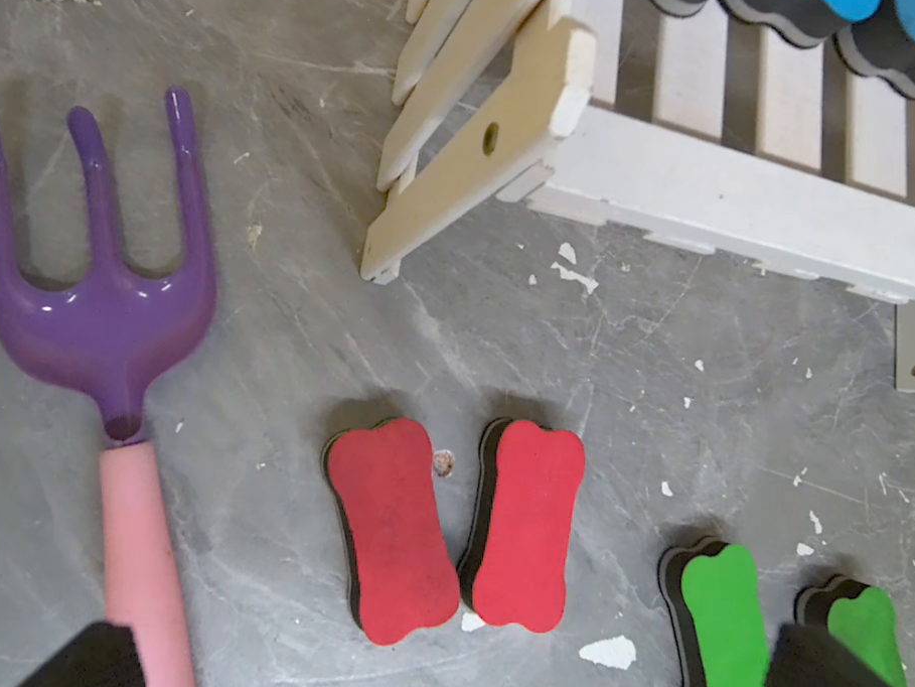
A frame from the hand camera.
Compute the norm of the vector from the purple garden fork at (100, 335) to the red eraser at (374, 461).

Around 0.104 m.

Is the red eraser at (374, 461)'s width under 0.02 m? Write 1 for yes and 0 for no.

0

